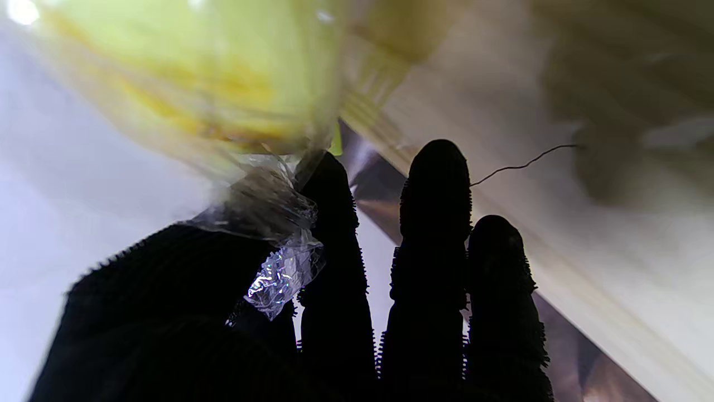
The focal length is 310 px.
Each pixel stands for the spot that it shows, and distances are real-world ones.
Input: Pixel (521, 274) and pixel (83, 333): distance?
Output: around 0.120 m
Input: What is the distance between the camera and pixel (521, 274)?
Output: around 0.109 m
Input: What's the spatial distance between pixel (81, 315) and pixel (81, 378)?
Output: around 0.010 m
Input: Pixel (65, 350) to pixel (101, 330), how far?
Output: around 0.005 m
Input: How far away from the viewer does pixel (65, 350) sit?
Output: around 0.045 m
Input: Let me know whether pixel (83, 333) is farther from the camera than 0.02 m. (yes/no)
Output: yes
